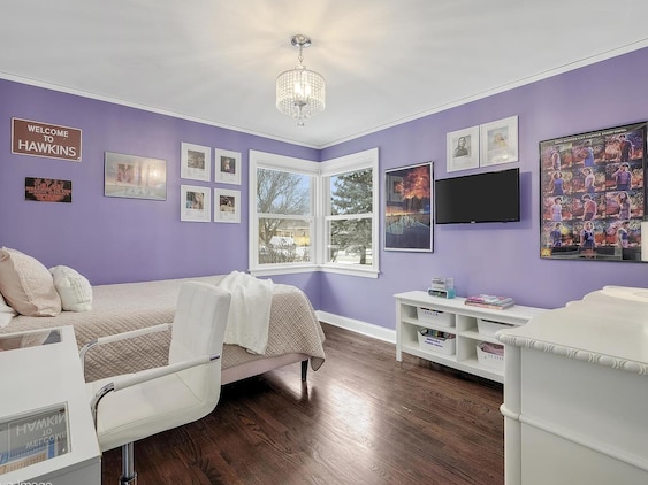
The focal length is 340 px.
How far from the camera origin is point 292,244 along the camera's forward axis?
472 cm

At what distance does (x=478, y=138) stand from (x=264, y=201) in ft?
8.52

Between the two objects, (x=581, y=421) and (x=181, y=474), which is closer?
(x=581, y=421)

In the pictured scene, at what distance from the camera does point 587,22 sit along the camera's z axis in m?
2.11

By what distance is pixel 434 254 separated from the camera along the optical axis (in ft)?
11.7

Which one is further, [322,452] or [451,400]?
[451,400]

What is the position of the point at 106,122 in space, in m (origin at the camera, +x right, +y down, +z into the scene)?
(-2.09, -1.15, 3.13)

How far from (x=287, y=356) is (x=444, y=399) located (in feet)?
4.00

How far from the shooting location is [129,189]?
328 cm

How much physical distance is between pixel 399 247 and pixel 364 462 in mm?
2388

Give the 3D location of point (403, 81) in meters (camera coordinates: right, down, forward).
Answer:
(0.67, -1.38, 2.86)

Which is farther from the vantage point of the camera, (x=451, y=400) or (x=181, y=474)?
(x=451, y=400)

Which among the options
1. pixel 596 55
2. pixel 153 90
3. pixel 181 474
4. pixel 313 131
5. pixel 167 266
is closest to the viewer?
pixel 181 474

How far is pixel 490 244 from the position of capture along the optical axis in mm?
3149

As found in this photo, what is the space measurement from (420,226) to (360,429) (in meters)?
2.16

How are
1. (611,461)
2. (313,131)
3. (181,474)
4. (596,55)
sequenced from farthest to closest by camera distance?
(313,131) → (596,55) → (181,474) → (611,461)

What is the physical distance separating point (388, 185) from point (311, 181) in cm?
134

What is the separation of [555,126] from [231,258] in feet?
11.2

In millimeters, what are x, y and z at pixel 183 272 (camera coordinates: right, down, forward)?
(-1548, 332, 3672)

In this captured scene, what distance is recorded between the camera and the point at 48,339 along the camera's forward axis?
4.79 feet

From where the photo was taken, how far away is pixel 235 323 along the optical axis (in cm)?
238

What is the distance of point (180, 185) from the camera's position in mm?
3619

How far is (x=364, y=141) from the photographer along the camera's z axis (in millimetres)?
4253
